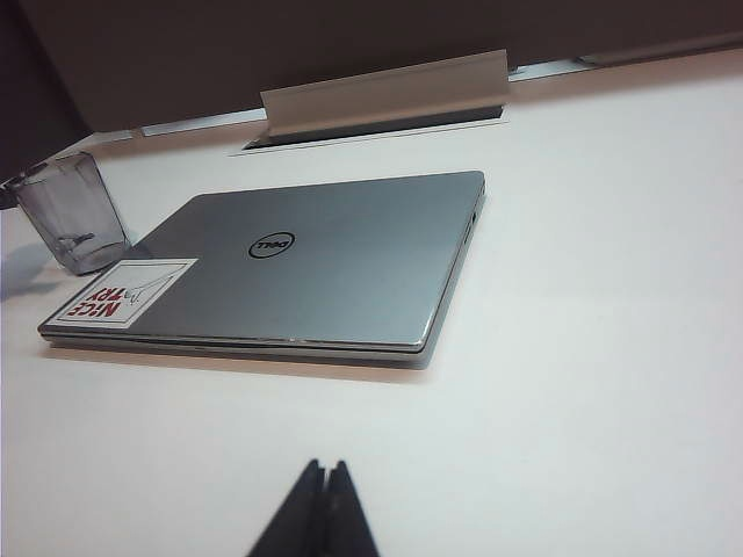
Q1. Compared with the jaws, is the white-and-red sticker at x=117, y=298 on the left or the right?
A1. left

Q2. Distance the end effector must still advance to draw even with the white-and-red sticker at x=117, y=298? Answer in metres. Just the number.
A2. 0.287

Q3. Please estimate the fingertips' distance from the laptop at x=337, y=272. Answer in metres. Just the number.
A3. 0.288

